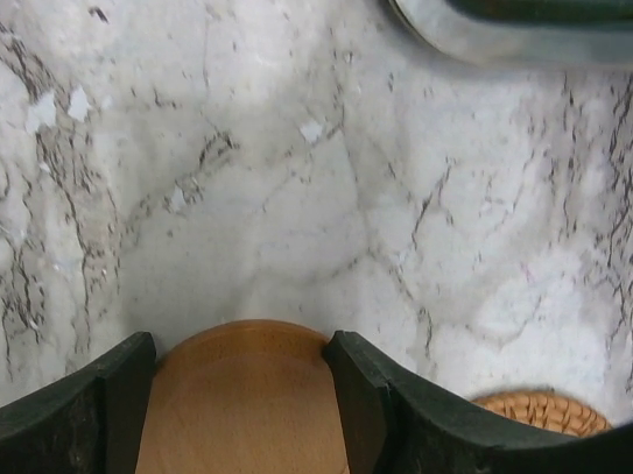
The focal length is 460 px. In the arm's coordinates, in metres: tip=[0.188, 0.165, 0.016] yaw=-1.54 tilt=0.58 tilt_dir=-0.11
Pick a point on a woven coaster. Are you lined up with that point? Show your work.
Woven coaster: at (547, 410)
Spot straight below the gripper: (242, 337)
Error right in the picture ≈ 0.114 m
Error up in the picture ≈ -0.036 m
Picture right, in the arm's axes = (cos(yaw), sin(yaw)) = (cos(-1.54), sin(-1.54)) = (0.031, -1.000)
Picture up, in the arm's axes = (-sin(yaw), cos(yaw)) = (1.000, 0.031)
Move = error right · picture right + error up · picture up = 0.114 · (0.031, -1.000) + (-0.036) · (1.000, 0.031) = (-0.032, -0.115) m
New position = tip + move = (0.188, 0.165) + (-0.032, -0.115) = (0.156, 0.050) m
Length of the move = √((-0.032)² + (-0.115)²) = 0.119 m
Lined up (within 0.02 m)? 0.119 ≥ 0.02, so no
